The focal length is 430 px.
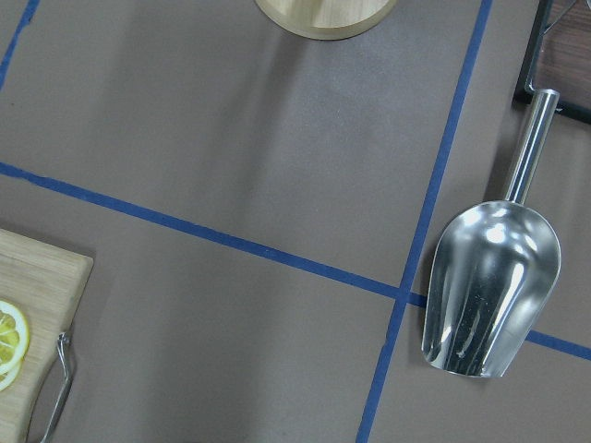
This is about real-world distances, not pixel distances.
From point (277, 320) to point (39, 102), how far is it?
0.28 meters

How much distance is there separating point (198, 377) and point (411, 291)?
0.19 meters

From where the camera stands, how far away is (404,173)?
1.237 feet

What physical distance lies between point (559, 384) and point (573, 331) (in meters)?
0.05

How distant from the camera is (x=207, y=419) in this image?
34.9 cm

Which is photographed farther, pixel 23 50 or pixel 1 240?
pixel 23 50

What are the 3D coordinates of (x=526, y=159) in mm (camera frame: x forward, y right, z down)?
(333, 179, -48)

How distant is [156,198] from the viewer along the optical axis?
369mm

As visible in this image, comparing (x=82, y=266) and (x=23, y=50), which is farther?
(x=23, y=50)

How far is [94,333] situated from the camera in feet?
1.16

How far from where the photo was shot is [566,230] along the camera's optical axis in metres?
0.38

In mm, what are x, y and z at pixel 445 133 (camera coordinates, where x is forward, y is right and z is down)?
(382, 133, -78)

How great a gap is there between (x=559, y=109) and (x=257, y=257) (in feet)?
0.98

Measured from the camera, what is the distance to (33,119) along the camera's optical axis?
37.5cm

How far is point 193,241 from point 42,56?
0.22 m

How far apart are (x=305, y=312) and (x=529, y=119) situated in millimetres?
239

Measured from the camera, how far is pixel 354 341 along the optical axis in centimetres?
35.9

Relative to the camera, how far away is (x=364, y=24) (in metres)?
0.39

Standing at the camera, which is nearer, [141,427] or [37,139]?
[141,427]

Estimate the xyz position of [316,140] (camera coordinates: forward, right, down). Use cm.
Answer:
(37.9, 1.7, -7.0)

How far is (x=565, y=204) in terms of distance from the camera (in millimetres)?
377
